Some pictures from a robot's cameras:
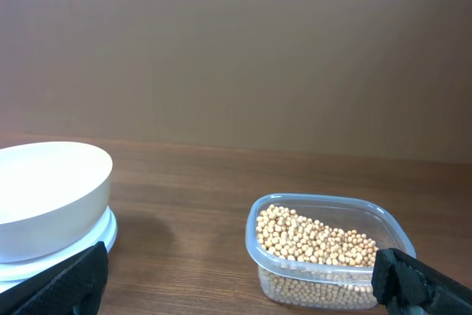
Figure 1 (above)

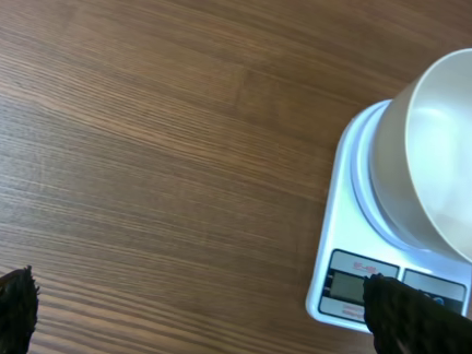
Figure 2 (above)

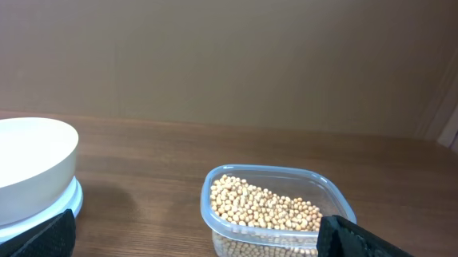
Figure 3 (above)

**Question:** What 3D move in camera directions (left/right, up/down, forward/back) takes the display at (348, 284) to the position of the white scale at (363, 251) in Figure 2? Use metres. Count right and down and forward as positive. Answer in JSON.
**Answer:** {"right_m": 0.015, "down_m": -0.027, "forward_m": 0.005}

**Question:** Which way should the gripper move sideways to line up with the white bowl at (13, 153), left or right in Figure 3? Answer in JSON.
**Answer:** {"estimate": "left"}

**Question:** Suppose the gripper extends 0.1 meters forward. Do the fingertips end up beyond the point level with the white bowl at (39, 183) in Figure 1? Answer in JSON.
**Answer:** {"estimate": false}

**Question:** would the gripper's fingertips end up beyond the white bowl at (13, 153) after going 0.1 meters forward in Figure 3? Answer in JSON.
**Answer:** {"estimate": false}

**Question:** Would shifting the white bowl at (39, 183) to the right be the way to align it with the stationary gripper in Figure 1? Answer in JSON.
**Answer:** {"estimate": true}

